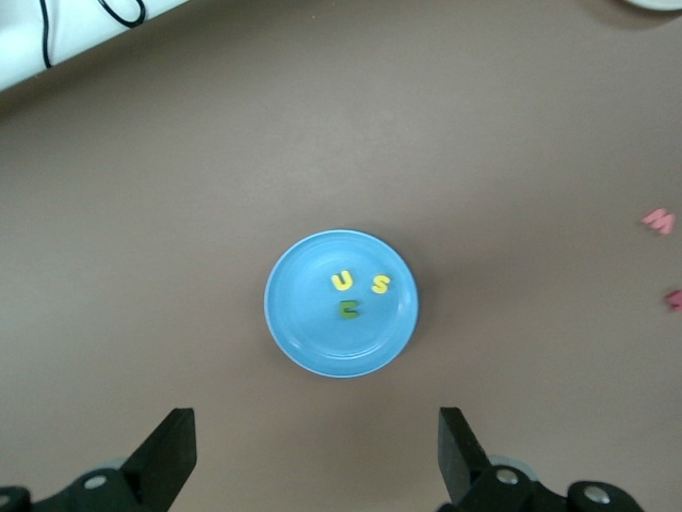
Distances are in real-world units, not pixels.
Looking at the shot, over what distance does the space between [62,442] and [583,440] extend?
0.757 meters

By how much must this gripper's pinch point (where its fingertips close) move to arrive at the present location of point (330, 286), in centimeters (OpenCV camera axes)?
(-0.7, -2.8, 38.2)

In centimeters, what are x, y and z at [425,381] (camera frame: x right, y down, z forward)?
(11.3, 16.7, 57.2)

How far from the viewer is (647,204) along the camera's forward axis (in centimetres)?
52.4

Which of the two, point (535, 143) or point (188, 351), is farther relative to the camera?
point (188, 351)

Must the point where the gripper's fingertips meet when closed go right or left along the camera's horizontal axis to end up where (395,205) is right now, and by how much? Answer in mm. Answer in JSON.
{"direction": "right", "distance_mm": 77}

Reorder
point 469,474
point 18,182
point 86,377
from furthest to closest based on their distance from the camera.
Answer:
1. point 86,377
2. point 18,182
3. point 469,474

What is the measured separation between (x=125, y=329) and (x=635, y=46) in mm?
751

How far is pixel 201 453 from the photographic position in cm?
60.2

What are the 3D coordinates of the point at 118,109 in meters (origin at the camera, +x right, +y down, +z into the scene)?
(-0.289, -0.194, 0.525)

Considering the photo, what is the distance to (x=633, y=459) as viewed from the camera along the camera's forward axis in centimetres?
58.2

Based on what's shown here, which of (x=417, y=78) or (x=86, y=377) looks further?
(x=86, y=377)

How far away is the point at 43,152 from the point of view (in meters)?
0.537

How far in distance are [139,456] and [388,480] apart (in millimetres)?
564

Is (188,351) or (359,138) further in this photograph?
(188,351)

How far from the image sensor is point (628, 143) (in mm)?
513

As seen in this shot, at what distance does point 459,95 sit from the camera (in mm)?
510

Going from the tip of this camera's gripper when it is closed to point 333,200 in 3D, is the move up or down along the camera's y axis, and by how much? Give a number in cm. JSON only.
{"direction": "up", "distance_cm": 14.1}

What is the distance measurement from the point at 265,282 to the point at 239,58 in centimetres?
28.5

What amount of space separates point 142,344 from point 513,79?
602 millimetres

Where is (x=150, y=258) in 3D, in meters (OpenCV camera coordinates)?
(-0.262, -0.003, 0.556)

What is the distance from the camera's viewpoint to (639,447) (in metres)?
0.579

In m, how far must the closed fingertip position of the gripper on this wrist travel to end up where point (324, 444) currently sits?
0.474

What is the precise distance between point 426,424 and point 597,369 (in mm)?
245

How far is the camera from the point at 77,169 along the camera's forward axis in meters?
0.539

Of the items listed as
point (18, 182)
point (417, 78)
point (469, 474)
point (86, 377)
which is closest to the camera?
point (469, 474)

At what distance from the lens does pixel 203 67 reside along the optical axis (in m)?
0.514
